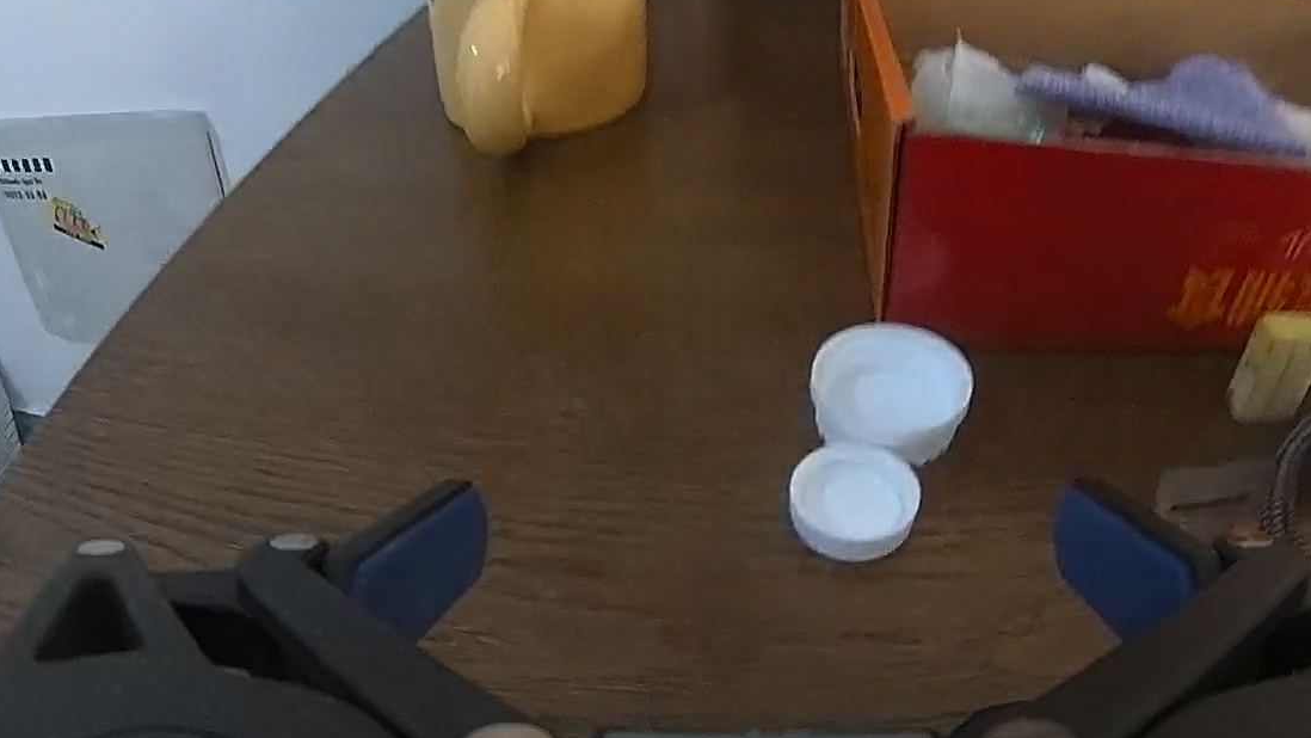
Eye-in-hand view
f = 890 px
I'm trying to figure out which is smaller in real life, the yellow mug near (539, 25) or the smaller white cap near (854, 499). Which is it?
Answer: The smaller white cap
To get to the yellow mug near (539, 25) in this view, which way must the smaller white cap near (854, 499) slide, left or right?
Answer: Left
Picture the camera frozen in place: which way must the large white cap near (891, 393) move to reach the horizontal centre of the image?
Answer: Left
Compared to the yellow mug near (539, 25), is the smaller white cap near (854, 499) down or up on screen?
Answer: Down
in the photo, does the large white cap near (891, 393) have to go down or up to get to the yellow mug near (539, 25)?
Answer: Up
